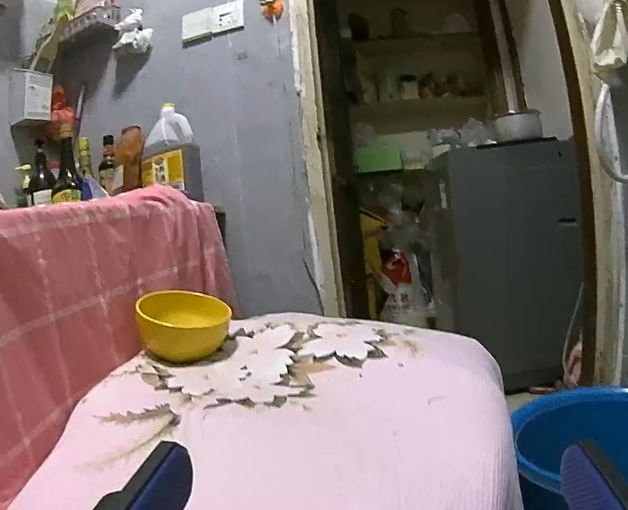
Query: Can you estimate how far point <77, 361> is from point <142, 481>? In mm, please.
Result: 477 mm
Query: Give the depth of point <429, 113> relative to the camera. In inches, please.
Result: 87.4 in
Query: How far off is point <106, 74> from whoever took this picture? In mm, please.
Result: 1077 mm
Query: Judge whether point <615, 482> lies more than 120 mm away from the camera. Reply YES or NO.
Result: NO
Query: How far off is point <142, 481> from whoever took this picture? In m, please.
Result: 0.084 m
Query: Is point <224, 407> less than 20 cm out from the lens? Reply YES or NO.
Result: NO
